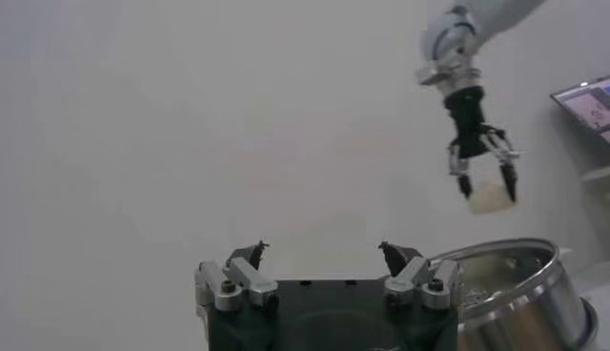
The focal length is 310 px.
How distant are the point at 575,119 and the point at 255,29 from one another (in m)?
0.923

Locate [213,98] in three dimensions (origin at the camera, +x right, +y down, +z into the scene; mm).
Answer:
(-218, -183, 736)

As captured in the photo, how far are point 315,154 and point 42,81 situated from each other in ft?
2.025

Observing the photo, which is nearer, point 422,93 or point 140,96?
point 140,96

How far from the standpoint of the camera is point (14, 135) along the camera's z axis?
0.644 metres

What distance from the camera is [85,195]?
65.1 centimetres

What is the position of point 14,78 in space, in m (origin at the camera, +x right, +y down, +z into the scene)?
(-0.621, -0.208, 0.662)

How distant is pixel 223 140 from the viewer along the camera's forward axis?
72.3 cm

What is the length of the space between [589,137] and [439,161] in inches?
20.86

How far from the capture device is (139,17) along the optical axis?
73.6 centimetres

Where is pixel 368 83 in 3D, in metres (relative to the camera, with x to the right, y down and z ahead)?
(0.162, -0.244, 0.822)

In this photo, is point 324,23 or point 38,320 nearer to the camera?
point 38,320

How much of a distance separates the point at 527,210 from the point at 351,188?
501 mm

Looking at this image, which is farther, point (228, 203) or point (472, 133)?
point (228, 203)

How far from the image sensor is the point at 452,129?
2.790 ft

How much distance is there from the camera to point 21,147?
2.108ft

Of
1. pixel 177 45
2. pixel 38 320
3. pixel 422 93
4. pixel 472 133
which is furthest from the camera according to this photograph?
pixel 422 93

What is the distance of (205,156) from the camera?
2.327 feet

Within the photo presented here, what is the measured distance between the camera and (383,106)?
818mm

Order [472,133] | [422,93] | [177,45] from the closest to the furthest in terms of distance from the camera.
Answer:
[472,133], [177,45], [422,93]

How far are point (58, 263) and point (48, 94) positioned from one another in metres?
0.358

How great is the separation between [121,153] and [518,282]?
0.773 m

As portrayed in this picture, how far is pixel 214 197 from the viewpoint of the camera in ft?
2.287
